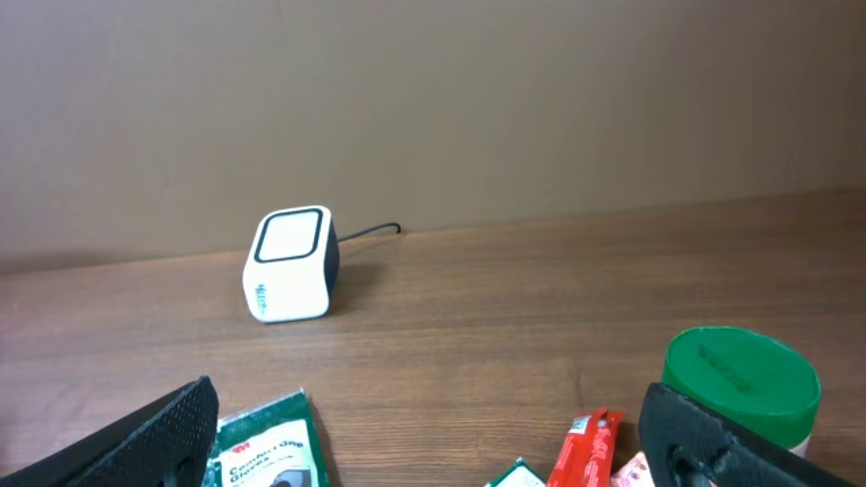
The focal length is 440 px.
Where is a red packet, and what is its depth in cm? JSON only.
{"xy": [585, 447], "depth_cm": 25.9}
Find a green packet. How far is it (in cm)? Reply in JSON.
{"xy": [265, 452], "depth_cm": 29.2}
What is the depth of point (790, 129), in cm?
54.2
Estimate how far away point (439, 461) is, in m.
0.293
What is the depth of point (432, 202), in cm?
62.7
